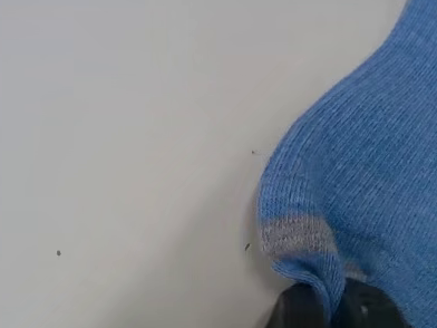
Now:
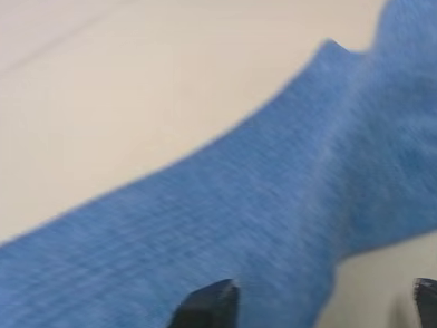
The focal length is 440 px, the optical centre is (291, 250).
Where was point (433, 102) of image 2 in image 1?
out of view
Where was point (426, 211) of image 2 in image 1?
out of view
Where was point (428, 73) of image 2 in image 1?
out of view
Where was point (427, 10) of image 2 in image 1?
out of view
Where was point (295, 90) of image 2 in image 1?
out of view
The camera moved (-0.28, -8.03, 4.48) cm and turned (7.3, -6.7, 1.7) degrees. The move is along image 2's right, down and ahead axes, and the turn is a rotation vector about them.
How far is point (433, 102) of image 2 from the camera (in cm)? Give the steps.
Same point in image 1: out of view, so can't triangulate
Estimated depth ~ 13.3 cm
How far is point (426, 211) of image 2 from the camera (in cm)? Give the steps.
Same point in image 1: out of view, so can't triangulate
Estimated depth ~ 12.3 cm
